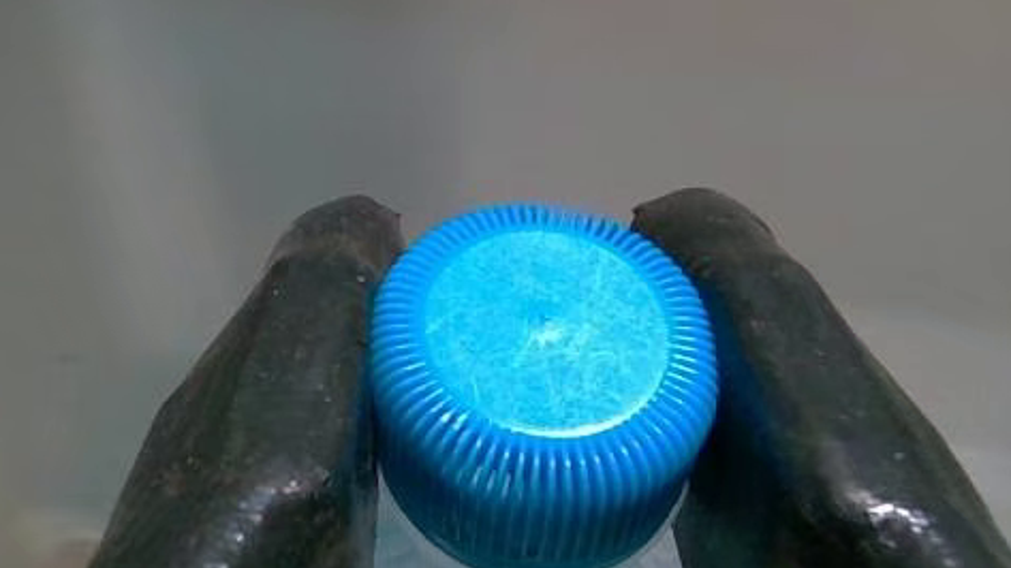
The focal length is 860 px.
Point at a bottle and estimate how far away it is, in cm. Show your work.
Pixel: (543, 383)
Edges: (377, 446), (696, 453)
Apparent size = √((696 - 377)² + (453 - 446)²) = 319 px
Real size ≈ 2.6 cm
Distance = focal length × real size / apparent size = 860 × 2.6 / 319 = 7.0 cm
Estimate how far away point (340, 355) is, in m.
0.067
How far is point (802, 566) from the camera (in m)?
0.059
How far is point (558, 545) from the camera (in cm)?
6.7
